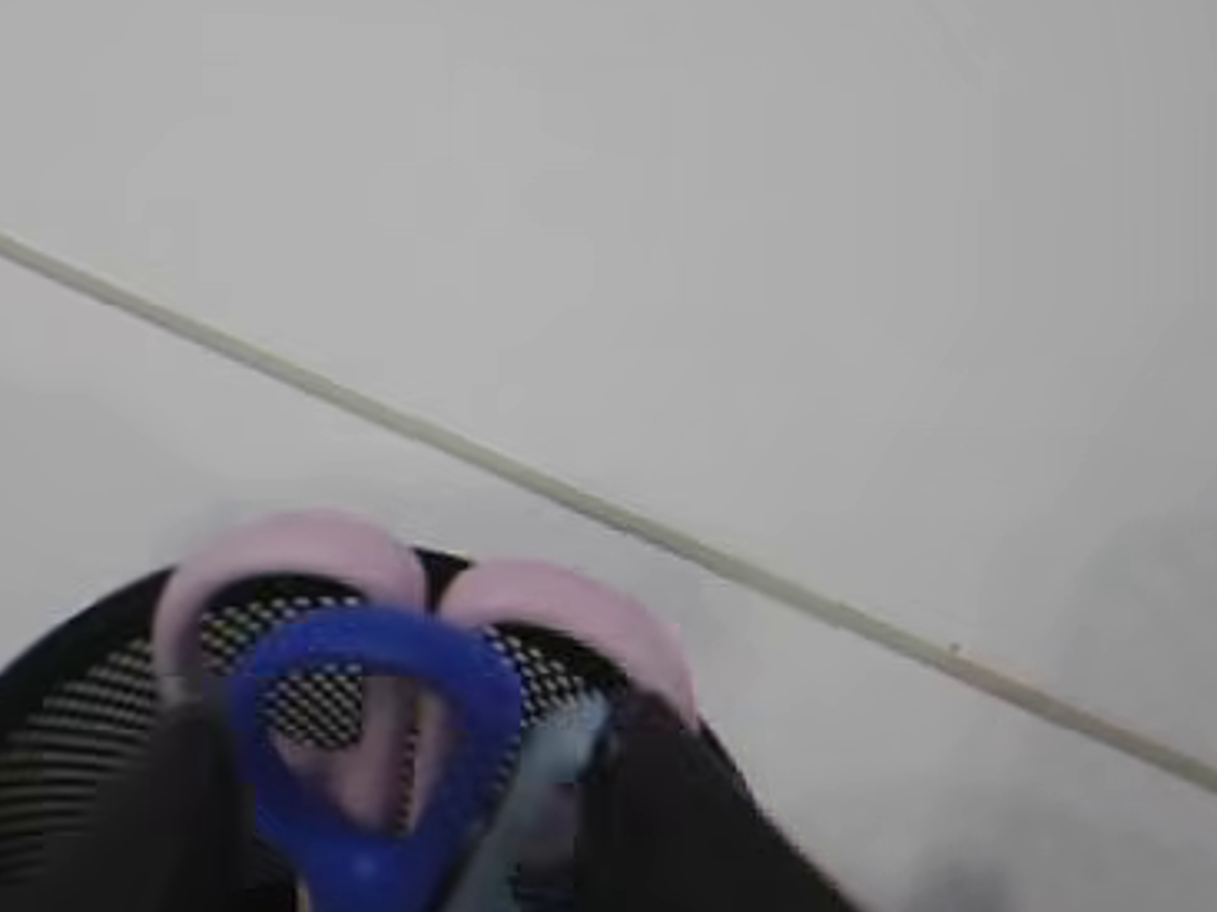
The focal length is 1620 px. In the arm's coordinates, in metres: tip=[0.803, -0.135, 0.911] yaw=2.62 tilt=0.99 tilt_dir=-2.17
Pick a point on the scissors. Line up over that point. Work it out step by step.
Scissors: pixel (366, 797)
Going straight down, the gripper lands at: (362, 864)
Gap right in the picture ≈ 0.000 m
Gap up in the picture ≈ 0.006 m
Picture right, in the arm's axes = (cos(yaw), sin(yaw)) = (cos(2.62), sin(2.62)) = (-0.867, 0.498)
Picture up, in the arm's axes = (-sin(yaw), cos(yaw)) = (-0.498, -0.867)
Move = gap right × picture right + gap up × picture up = 0.000 × (-0.867, 0.498) + 0.006 × (-0.498, -0.867) = (-0.003, -0.005) m
Goal = tip + move = (0.803, -0.135) + (-0.003, -0.005) = (0.800, -0.140) m
Distance to move = √((-0.003)² + (-0.005)²) = 0.006 m
Lined up before moving (within 0.02 m)? 0.006 < 0.02, so yes
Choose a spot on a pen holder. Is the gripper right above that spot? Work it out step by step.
Pen holder: pixel (21, 784)
Going straight down, the gripper lands at: (362, 864)
Gap right in the picture ≈ -0.032 m
Gap up in the picture ≈ 0.009 m
Picture right, in the arm's axes = (cos(yaw), sin(yaw)) = (cos(2.62), sin(2.62)) = (-0.867, 0.498)
Picture up, in the arm's axes = (-sin(yaw), cos(yaw)) = (-0.498, -0.867)
Move = gap right × picture right + gap up × picture up = -0.032 × (-0.867, 0.498) + 0.009 × (-0.498, -0.867) = (0.023, -0.024) m
Goal = tip + move = (0.803, -0.135) + (0.023, -0.024) = (0.826, -0.159) m
Distance to move = √(0.023² + (-0.024)²) = 0.033 m
Lined up (within 0.02 m)? 0.033 ≥ 0.02, so no
